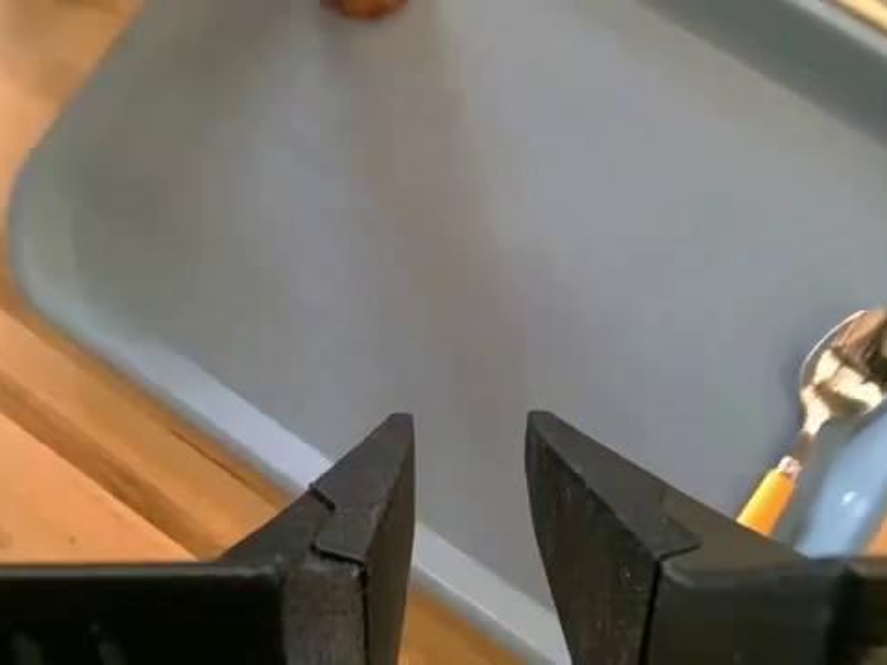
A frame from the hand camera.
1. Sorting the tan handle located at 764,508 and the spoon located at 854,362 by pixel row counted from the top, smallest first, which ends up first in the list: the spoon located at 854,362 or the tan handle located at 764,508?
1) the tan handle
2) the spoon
2
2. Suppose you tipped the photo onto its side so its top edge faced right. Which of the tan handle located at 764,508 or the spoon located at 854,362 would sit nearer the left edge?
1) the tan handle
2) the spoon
1
